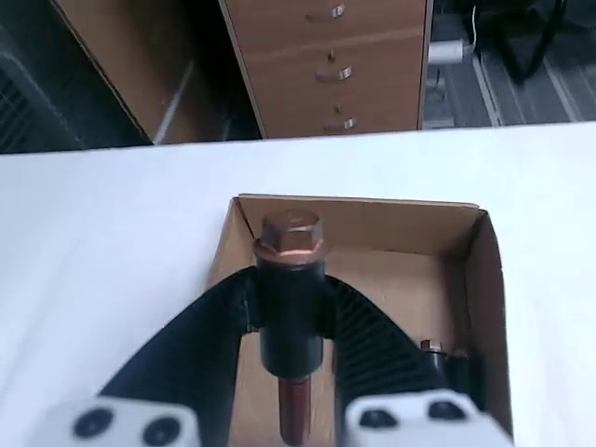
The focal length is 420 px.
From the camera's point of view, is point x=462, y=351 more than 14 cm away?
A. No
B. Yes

B

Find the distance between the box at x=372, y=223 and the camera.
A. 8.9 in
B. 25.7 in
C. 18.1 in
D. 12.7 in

D

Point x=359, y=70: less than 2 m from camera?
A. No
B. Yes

B

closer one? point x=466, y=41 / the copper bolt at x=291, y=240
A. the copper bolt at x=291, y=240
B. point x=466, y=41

A

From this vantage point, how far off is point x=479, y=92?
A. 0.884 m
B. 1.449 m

B

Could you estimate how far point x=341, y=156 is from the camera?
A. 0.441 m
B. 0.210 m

A

